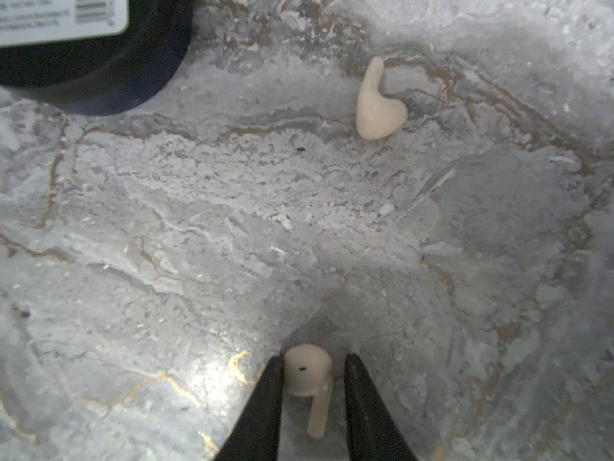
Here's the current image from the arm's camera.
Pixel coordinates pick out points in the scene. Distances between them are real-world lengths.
measured distance pixel <178, 375> to pixel <473, 116>:
5.9 in.
straight-line distance pixel <403, 251> to the cream earbud at <307, 368>:
2.2 in.
distance from camera to pixel <66, 126>:
4.2 in.
